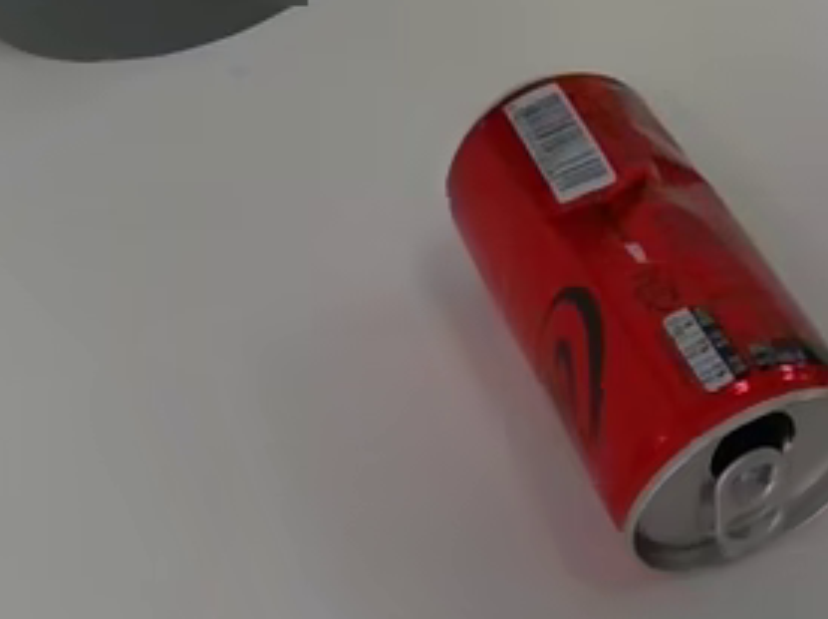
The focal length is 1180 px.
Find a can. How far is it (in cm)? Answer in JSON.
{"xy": [653, 315], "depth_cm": 22.0}
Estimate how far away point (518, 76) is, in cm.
34.5
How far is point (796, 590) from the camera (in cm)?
23.3
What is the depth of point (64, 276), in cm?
32.4
